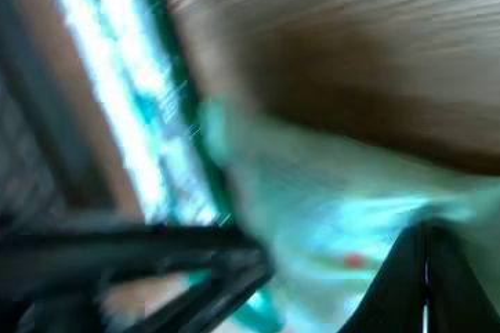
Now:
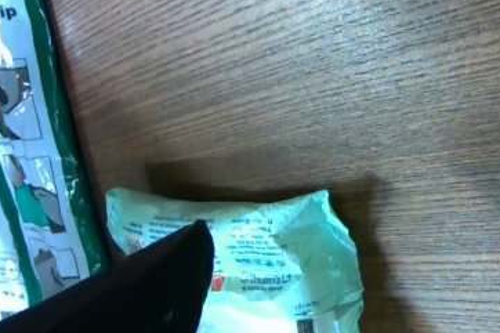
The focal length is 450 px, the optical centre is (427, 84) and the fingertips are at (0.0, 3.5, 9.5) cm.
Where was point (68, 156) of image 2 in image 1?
[170, 58]
